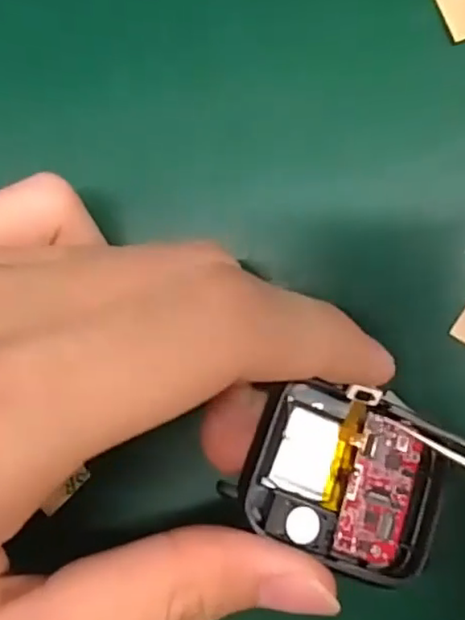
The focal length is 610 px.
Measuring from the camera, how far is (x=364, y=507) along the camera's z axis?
13.0 centimetres

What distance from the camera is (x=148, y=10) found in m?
0.469

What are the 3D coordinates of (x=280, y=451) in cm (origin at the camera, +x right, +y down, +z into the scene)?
(1.0, 2.9, 12.6)

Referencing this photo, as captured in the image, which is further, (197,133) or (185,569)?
(197,133)

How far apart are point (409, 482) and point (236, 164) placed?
0.415m

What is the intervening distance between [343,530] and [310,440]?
0.066 feet

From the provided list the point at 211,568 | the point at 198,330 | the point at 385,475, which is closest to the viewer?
the point at 198,330

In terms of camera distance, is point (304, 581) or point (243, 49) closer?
point (304, 581)

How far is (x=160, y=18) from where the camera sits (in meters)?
0.475

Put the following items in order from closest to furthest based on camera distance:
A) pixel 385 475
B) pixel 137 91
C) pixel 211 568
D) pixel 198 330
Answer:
pixel 198 330 → pixel 211 568 → pixel 385 475 → pixel 137 91

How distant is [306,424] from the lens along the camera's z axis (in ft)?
0.424

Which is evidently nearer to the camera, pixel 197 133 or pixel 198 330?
pixel 198 330

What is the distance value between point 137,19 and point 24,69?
0.102 m

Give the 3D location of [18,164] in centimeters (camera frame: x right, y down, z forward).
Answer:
(-14.9, -10.1, 42.5)

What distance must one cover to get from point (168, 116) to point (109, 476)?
0.394 metres

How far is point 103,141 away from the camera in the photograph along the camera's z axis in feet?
1.548

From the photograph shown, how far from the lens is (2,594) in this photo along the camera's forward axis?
0.355 feet

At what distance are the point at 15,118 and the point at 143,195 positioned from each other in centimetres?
11.3

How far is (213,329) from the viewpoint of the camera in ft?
0.304

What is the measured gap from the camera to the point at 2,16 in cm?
40.1

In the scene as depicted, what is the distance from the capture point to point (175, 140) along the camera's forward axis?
19.62 inches

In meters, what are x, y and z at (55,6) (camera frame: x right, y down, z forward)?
(-0.124, -0.211, 0.428)

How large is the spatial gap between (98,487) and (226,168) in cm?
39.8
